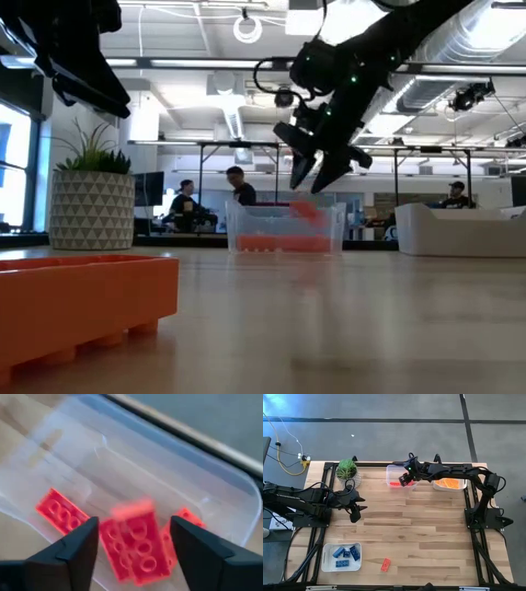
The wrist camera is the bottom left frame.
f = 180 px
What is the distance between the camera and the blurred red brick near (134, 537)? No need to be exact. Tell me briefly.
Close to 15 centimeters.
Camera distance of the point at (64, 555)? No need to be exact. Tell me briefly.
Maybe 6 centimeters.
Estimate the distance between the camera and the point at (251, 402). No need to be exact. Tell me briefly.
27 centimeters, roughly.
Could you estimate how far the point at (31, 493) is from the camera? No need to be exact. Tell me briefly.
23 centimeters or so.
